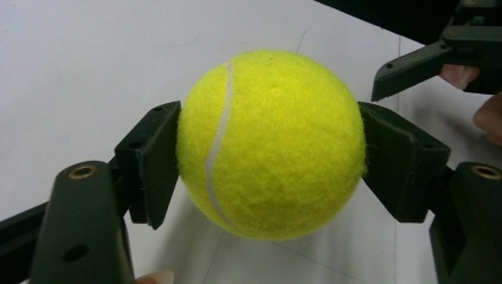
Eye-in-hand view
What is the depth value of the tennis ball (cm)?
Answer:
7.2
For a 9.1 centimetres opening, is the tennis ball narrow enough? Reply YES or NO.
Answer:
YES
